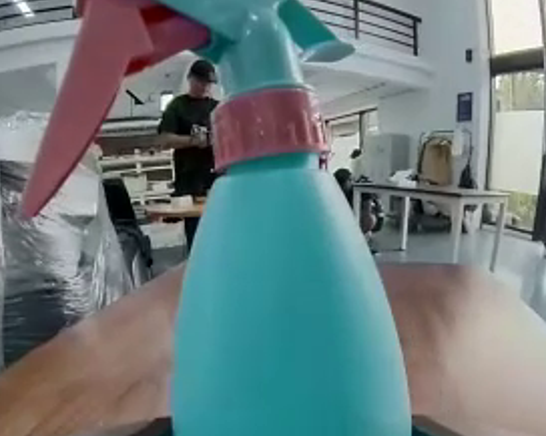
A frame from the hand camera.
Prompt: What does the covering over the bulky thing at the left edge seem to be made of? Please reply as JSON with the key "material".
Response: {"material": "clear plastic sheeting"}

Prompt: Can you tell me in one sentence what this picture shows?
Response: A teal and pink spray bottle stands close to the camera on a brown surface, with a person in a dark cap and dark clothes standing in a bright, high-ceilinged room behind it.

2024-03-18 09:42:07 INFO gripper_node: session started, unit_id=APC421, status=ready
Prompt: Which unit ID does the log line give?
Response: APC421

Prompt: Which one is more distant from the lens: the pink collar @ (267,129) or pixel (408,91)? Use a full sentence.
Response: Of the two, the pink collar @ (267,129) and pixel (408,91), the farther is pixel (408,91).

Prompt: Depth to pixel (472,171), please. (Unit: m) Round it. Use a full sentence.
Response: The estimated depth of pixel (472,171) from the camera is 4.0 metres.

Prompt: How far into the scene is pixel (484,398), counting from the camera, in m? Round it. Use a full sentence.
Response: In this image, the depth of pixel (484,398) is roughly 0.2 metres.

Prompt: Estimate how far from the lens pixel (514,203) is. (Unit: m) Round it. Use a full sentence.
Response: Pixel (514,203) appears at a camera distance of 3.7 metres.

